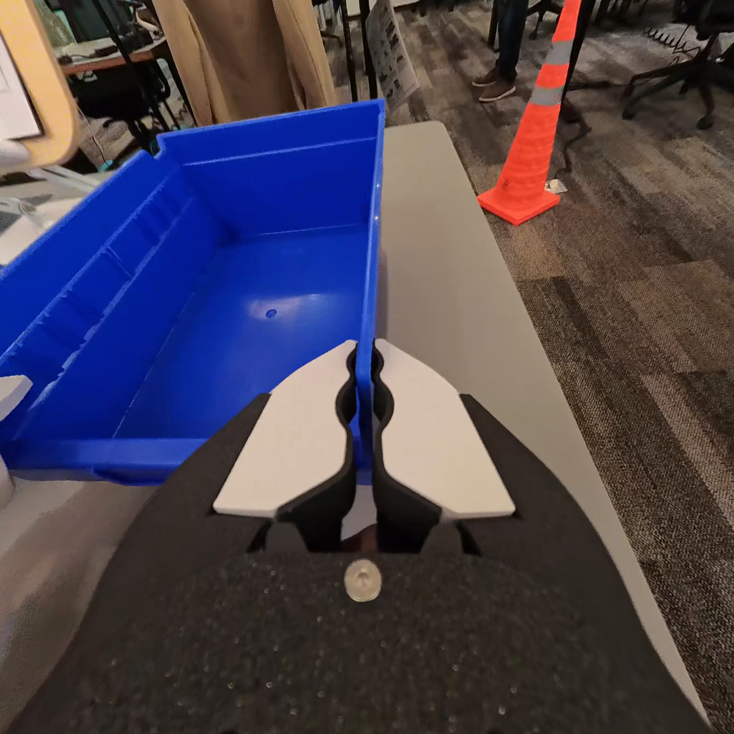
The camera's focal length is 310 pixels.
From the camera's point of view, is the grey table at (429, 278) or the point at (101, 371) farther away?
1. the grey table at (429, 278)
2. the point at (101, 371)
1
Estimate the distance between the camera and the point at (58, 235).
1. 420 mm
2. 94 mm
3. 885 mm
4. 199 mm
4
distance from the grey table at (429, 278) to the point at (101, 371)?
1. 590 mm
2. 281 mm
2
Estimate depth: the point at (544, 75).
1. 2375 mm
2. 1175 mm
2
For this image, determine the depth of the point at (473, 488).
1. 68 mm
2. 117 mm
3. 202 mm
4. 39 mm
1
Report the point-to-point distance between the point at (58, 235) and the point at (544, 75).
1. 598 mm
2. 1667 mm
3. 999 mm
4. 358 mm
2
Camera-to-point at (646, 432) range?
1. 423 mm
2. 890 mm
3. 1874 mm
2
